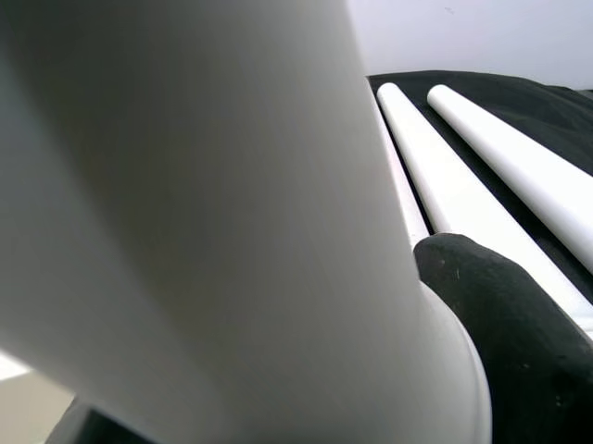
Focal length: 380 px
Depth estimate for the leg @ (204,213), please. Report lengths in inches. 1.7 in.
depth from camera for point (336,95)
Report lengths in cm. 6.0 cm.
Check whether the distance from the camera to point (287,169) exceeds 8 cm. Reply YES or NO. NO.
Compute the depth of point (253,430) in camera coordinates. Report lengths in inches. 3.5 in.
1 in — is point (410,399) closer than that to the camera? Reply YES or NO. NO.
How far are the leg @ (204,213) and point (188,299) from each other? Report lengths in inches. 0.5 in.
